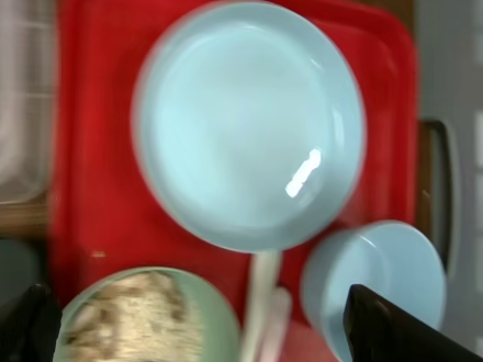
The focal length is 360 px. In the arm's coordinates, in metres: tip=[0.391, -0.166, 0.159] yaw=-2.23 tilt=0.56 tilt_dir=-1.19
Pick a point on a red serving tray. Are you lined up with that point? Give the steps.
Red serving tray: at (115, 233)
Going straight down, the gripper lands at: (130, 229)
Gap right in the image ~ -0.010 m
Gap up in the image ~ -0.002 m
Image right, in the arm's axes = (cos(yaw), sin(yaw)) = (cos(-2.23), sin(-2.23)) = (-0.612, -0.790)
Image up, in the arm's axes = (-sin(yaw), cos(yaw)) = (0.790, -0.612)
Move = gap right * image right + gap up * image up = -0.010 * (-0.612, -0.790) + (-0.002) * (0.790, -0.612) = (0.005, 0.009) m
New position = tip + move = (0.391, -0.166) + (0.005, 0.009) = (0.396, -0.157) m
Length of the move = sqrt(0.005**2 + 0.009**2) = 0.010 m
Lined up (within 0.02 m)? 0.010 < 0.02, so yes
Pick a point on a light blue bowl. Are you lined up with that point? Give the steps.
Light blue bowl: at (381, 255)
Going straight down, the gripper lands at: (130, 229)
Gap right in the image ~ 0.222 m
Gap up in the image ~ -0.029 m
Image right, in the arm's axes = (cos(yaw), sin(yaw)) = (cos(-2.23), sin(-2.23)) = (-0.612, -0.790)
Image up, in the arm's axes = (-sin(yaw), cos(yaw)) = (0.790, -0.612)
Move = gap right * image right + gap up * image up = 0.222 * (-0.612, -0.790) + (-0.029) * (0.790, -0.612) = (-0.159, -0.158) m
New position = tip + move = (0.391, -0.166) + (-0.159, -0.158) = (0.232, -0.324) m
Length of the move = sqrt((-0.159)**2 + (-0.158)**2) = 0.224 m
Lined up (within 0.02 m)? 0.224 >= 0.02, so no
